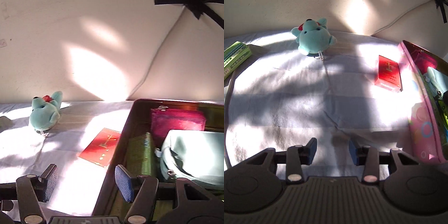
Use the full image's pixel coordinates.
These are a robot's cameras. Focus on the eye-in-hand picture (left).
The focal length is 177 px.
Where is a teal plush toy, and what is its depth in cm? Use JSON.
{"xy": [44, 115], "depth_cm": 39.2}
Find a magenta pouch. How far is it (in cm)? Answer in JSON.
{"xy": [177, 119], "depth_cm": 26.9}
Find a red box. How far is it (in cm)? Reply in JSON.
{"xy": [101, 146], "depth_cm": 31.6}
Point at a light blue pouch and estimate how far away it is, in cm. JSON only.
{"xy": [220, 160], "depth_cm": 20.6}
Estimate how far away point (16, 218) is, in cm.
24.2
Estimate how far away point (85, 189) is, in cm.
27.7
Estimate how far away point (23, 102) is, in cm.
57.1
